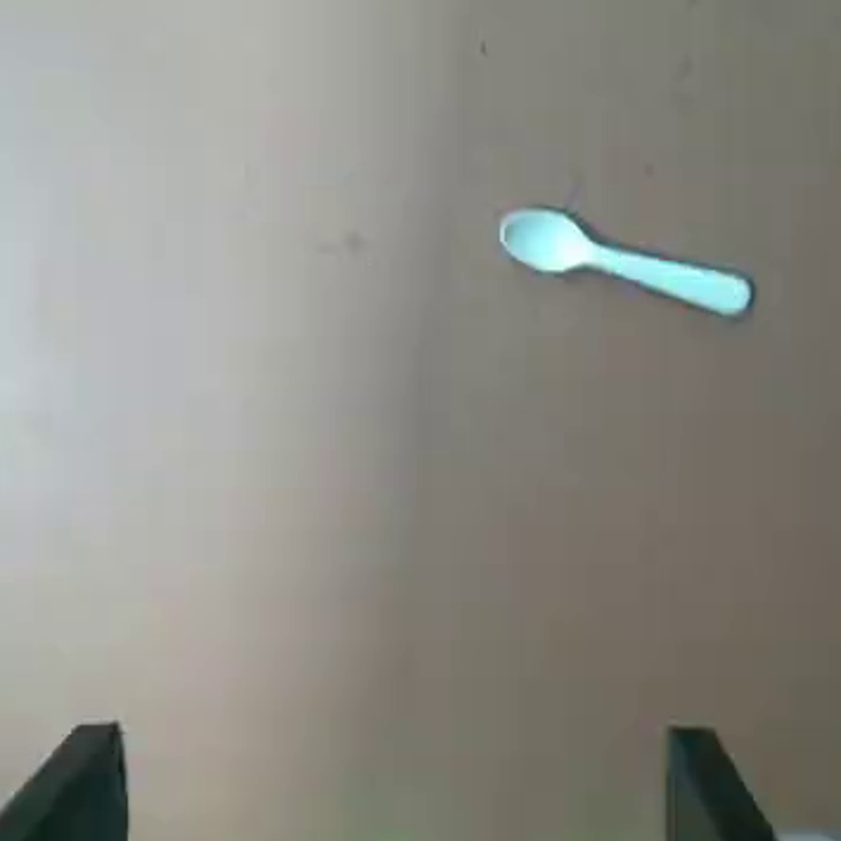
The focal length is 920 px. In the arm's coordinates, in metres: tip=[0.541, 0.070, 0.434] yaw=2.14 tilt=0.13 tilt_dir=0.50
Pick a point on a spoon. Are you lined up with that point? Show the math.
Spoon: pixel (548, 240)
Spot straight below the gripper: (448, 335)
Offset right in the picture ≈ 0.061 m
Offset up in the picture ≈ 0.058 m
Picture right, in the arm's axes = (cos(yaw), sin(yaw)) = (cos(2.14), sin(2.14)) = (-0.539, 0.842)
Picture up, in the arm's axes = (-sin(yaw), cos(yaw)) = (-0.842, -0.539)
Move = offset right * picture right + offset up * picture up = 0.061 * (-0.539, 0.842) + 0.058 * (-0.842, -0.539) = (-0.082, 0.020) m
Goal = tip + move = (0.541, 0.070) + (-0.082, 0.020) = (0.459, 0.090) m
Distance to move = sqrt((-0.082)^2 + 0.020^2) = 0.084 m
Lined up (within 0.02 m)? 0.084 >= 0.02, so no
